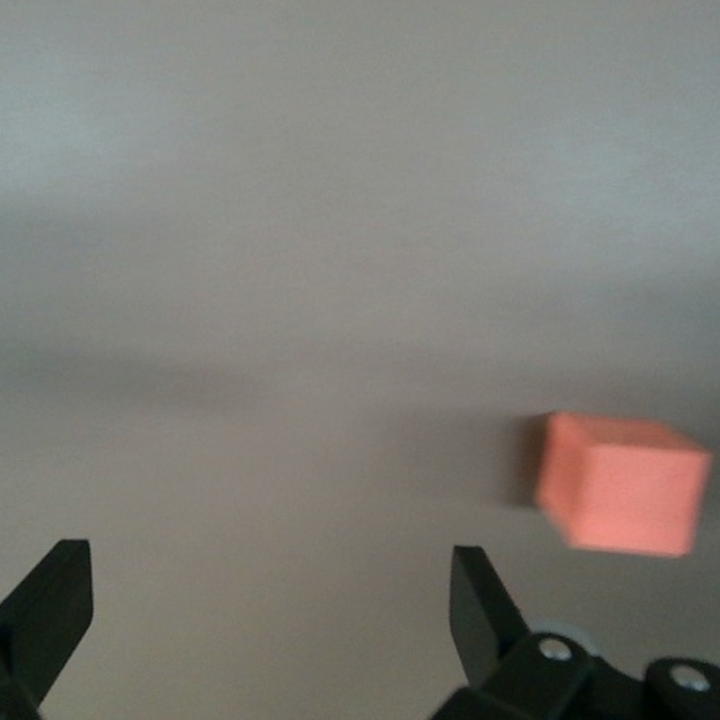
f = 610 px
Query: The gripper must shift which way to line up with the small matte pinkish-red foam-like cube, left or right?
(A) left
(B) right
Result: B
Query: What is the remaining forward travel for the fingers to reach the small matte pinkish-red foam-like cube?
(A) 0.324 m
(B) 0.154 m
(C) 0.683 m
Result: B
